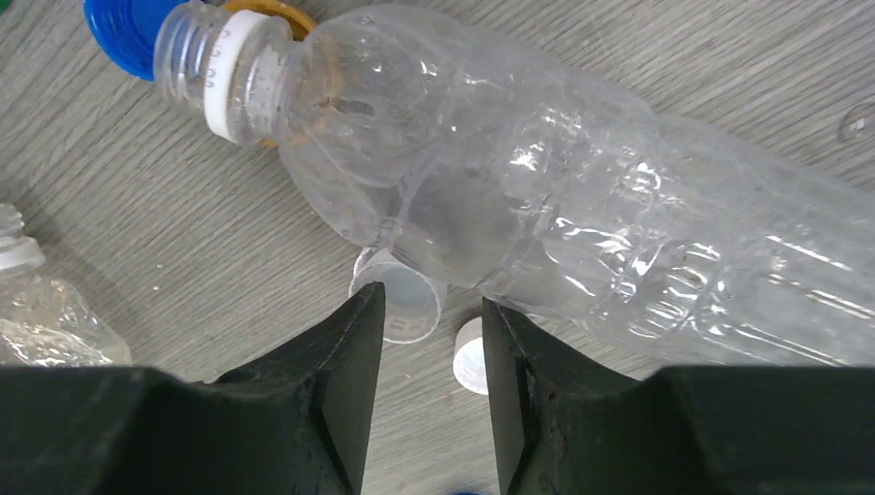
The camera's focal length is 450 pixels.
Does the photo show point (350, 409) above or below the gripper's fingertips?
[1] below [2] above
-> 1
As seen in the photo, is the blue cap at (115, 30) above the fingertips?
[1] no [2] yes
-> 2
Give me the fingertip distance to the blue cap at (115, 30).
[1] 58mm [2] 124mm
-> 2
